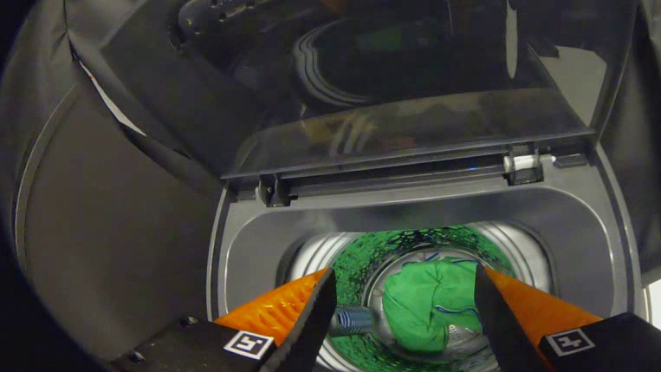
Is the lid seen at <376, 39> less than 29 centimetres away from where the picture was taken? (Y/N) Answer: Y
Compute the depth of the washing machine seen at <610, 221> in camera coordinates. No need to be exact. Spell it out. Answer: thirteen centimetres
Does pixel <324, 29> appear deeper in the image than pixel <565, 220>? (Y/N) Answer: N
